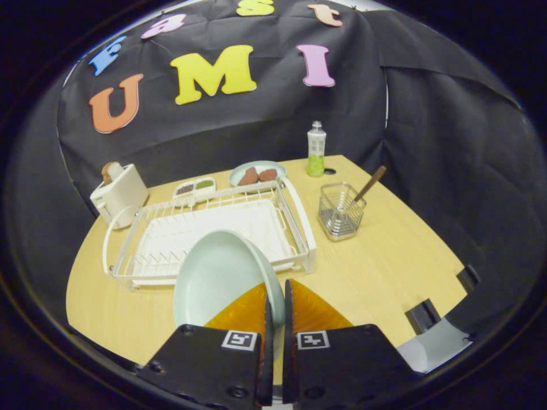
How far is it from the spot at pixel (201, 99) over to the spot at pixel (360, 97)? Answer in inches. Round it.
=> about 30 in
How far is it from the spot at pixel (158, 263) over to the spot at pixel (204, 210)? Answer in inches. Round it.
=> about 9 in
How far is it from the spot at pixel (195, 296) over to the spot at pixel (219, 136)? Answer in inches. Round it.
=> about 28 in
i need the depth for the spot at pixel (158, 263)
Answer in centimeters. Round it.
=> about 34 cm
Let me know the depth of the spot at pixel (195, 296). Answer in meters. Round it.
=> about 0.20 m
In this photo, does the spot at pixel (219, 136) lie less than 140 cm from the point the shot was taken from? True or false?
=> true
